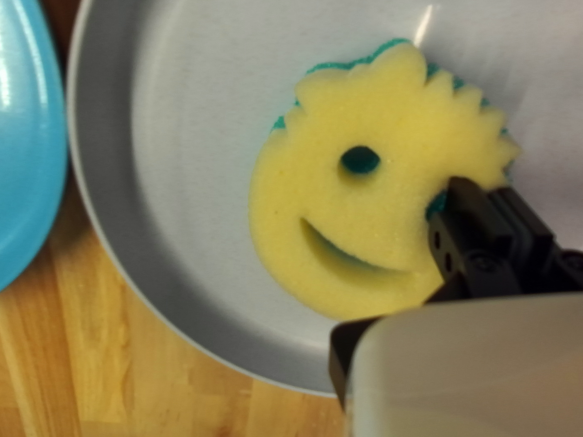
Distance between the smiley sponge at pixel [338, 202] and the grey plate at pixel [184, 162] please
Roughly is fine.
I get 7 centimeters.
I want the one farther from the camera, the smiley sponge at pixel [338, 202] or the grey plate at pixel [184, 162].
Looks like the grey plate.
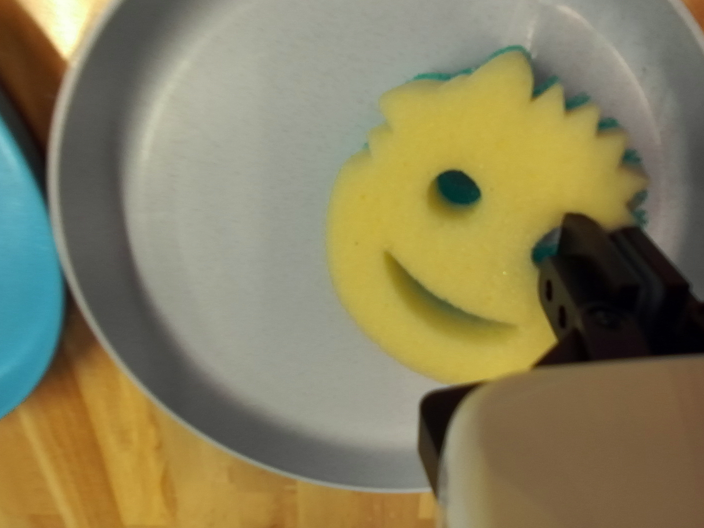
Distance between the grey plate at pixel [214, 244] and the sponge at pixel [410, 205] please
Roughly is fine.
I get 10 centimeters.
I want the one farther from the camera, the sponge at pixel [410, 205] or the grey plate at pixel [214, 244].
Looks like the grey plate.
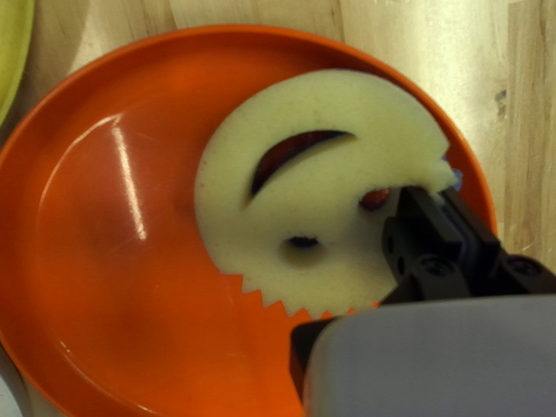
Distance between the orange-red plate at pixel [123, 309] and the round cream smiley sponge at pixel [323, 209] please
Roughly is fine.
I get 14 centimeters.
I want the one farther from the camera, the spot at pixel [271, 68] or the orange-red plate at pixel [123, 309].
Looks like the orange-red plate at pixel [123, 309].
